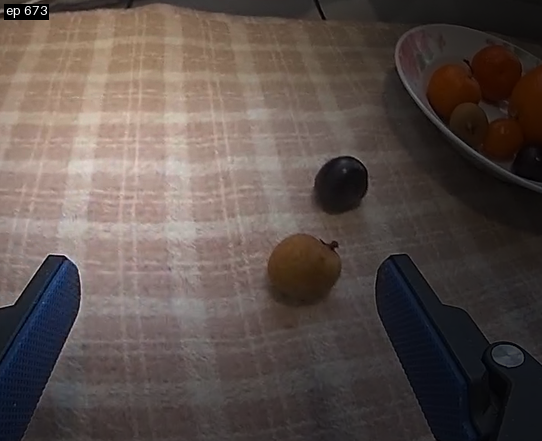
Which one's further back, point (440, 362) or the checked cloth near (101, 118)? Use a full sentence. Seen from the camera, of point (440, 362) and the checked cloth near (101, 118) the further one is the checked cloth near (101, 118).
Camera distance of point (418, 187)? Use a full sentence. Point (418, 187) is at a depth of 10.1 inches.
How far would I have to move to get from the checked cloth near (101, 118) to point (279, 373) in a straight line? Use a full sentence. The distance separating the checked cloth near (101, 118) and point (279, 373) is roughly 6.5 inches.
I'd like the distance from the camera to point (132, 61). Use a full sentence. The distance from the camera to point (132, 61) is 11.0 inches.
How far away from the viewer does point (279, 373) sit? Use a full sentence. From the lens, point (279, 373) is about 6.9 inches away.
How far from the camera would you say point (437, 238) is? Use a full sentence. In this image, the depth of point (437, 238) is roughly 9.3 inches.
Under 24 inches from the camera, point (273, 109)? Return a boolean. True
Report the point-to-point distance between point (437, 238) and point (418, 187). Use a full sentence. The distance from point (437, 238) to point (418, 187) is 1.4 inches.
